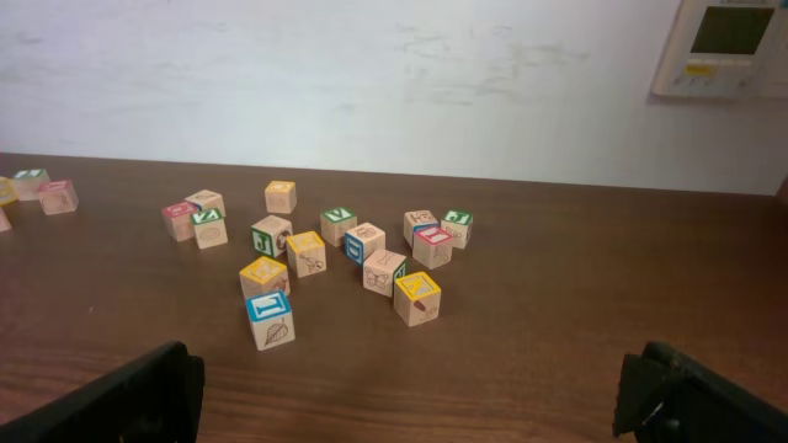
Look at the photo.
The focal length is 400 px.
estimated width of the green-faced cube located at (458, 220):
3.2cm
